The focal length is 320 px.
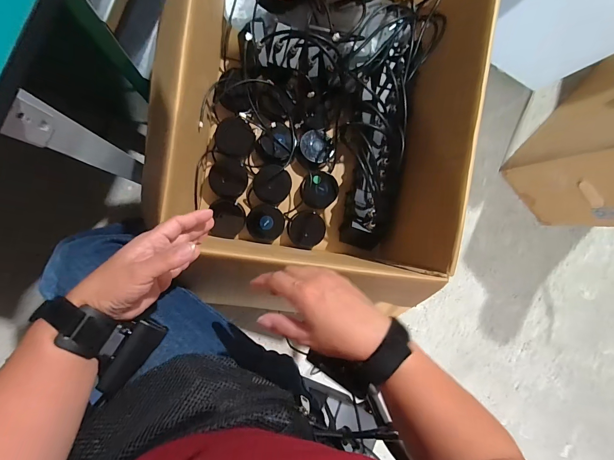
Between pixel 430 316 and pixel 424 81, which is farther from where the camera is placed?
pixel 430 316

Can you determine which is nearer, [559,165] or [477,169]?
[559,165]

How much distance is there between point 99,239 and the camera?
0.411 meters

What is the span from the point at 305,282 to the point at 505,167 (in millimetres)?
1055

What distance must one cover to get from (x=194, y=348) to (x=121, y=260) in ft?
0.504

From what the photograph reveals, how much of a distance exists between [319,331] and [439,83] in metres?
0.471

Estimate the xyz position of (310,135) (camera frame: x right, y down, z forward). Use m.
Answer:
(0.007, -0.184, 0.623)

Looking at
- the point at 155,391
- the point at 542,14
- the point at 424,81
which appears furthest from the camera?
the point at 542,14

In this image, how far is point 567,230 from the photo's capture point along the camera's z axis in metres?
1.151

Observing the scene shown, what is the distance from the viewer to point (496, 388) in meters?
1.139

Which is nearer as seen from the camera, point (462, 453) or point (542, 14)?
point (462, 453)

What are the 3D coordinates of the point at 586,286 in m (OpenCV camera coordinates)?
(1.012, 0.206, 1.166)

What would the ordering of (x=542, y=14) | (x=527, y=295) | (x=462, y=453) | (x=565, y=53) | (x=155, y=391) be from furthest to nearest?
(x=527, y=295) > (x=565, y=53) > (x=542, y=14) > (x=155, y=391) > (x=462, y=453)

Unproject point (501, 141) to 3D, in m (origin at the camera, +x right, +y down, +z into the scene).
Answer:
(0.655, -0.298, 1.085)

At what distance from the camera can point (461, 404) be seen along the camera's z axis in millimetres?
292

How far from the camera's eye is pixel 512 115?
1097 millimetres

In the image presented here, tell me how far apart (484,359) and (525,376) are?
0.175m

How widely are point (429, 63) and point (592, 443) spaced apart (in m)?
1.499

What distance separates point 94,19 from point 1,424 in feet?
1.405

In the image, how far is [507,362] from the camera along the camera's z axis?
1.137 m

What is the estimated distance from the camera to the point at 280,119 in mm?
642

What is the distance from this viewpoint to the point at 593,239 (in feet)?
3.808

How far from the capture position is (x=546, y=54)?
93.9 cm
